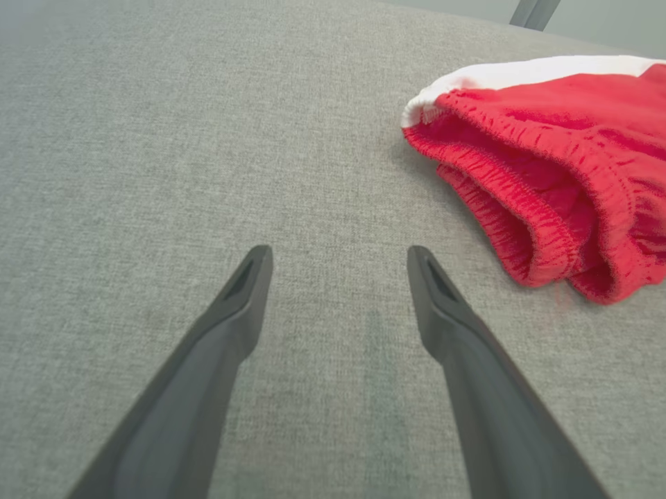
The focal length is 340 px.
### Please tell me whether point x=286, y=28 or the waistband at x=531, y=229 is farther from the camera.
It would be point x=286, y=28.

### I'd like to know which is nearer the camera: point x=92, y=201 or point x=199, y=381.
Point x=199, y=381 is closest.

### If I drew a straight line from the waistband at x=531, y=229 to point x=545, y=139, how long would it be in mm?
It comes to 38mm.

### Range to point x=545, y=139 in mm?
Looks like 134mm.

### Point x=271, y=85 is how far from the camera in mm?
About 200mm.

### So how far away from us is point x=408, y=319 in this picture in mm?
It's 135mm away.

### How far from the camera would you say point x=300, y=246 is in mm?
146mm.

